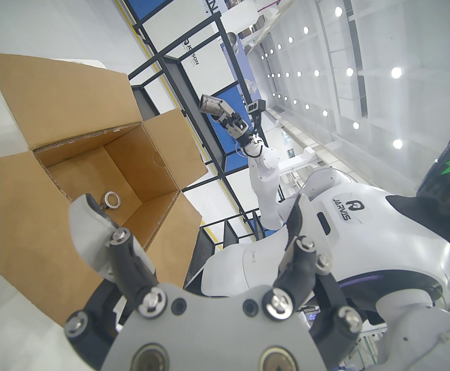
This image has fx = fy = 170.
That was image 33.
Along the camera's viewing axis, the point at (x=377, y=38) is 3.0 m out.
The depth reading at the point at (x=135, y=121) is 0.4 m.
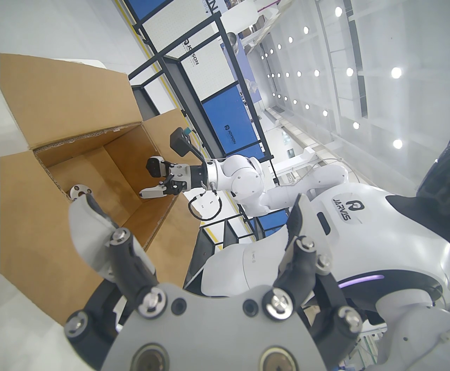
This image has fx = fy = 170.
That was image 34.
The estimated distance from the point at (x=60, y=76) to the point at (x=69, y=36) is 1.7 m.
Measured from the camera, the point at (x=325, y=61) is 4.3 m away.
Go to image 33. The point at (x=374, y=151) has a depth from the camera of 4.3 m.
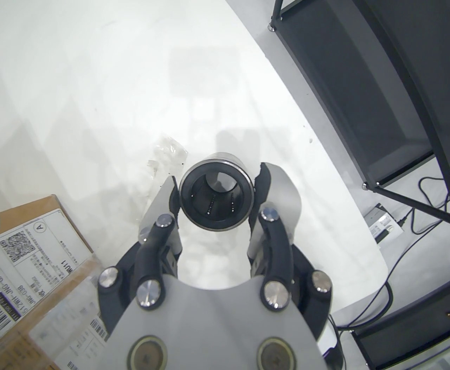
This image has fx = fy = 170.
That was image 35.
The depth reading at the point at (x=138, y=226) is 0.2 m.
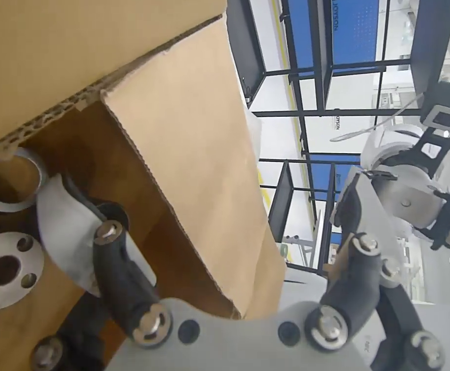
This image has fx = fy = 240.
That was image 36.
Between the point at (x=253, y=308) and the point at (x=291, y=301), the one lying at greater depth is the point at (x=291, y=301).
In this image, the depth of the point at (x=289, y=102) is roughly 3.0 m.
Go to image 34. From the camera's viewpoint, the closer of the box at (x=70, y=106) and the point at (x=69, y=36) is the box at (x=70, y=106).
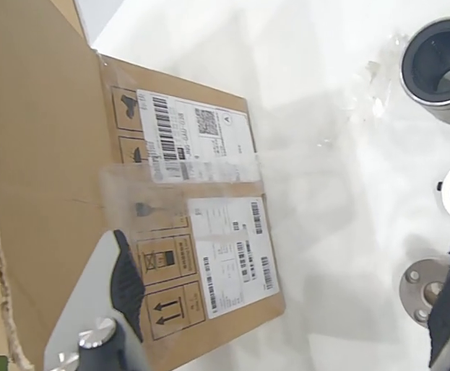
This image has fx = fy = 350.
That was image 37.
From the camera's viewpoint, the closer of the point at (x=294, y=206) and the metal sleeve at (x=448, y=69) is the metal sleeve at (x=448, y=69).
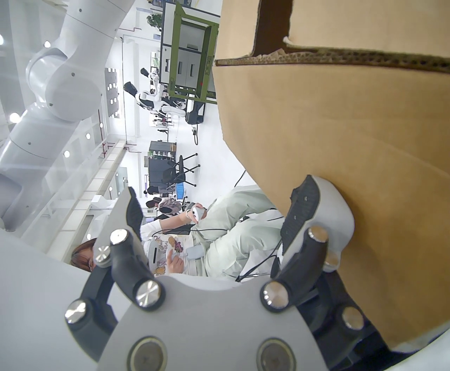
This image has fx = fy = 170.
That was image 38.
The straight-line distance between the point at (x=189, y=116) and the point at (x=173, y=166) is 1.2 m.
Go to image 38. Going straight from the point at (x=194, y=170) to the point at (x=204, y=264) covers 3.1 m.
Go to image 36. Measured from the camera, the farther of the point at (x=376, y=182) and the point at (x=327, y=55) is the point at (x=327, y=55).
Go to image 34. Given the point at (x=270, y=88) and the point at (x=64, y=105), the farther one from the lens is the point at (x=270, y=88).
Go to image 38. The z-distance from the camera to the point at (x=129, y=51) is 5.0 m.
